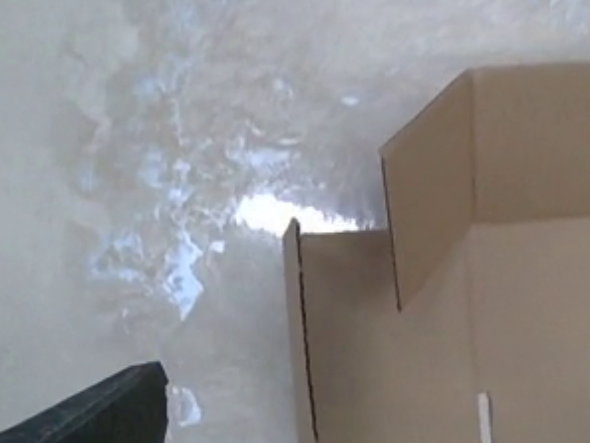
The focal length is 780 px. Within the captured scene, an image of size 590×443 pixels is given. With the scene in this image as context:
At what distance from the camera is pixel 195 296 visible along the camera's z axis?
0.934 ft

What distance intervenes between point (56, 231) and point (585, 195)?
0.19 metres

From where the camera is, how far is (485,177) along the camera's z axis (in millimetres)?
261

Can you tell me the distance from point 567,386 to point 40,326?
188 mm

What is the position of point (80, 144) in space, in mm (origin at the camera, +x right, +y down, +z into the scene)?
(-76, -28, 298)

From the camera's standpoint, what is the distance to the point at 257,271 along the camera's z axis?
0.28 meters

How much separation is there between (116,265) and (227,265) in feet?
0.13

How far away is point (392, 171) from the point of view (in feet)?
0.68

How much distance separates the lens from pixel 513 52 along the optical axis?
0.915ft

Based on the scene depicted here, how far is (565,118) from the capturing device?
244 mm

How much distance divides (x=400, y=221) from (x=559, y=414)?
100 millimetres

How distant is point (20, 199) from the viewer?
0.981ft

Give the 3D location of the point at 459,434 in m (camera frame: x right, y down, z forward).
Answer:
(0.057, 0.075, 0.264)

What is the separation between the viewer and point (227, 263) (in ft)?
0.93

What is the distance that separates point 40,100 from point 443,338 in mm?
170

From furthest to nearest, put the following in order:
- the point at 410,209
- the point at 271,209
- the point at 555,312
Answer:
the point at 271,209, the point at 555,312, the point at 410,209

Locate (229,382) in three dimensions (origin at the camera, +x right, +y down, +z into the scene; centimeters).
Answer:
(-2.2, 5.7, 27.9)

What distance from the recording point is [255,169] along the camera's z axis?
0.943ft

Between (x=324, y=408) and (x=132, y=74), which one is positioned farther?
(x=132, y=74)

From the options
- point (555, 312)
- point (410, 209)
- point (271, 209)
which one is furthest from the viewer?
point (271, 209)

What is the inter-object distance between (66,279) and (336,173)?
0.10m

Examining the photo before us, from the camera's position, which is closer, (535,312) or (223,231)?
(535,312)
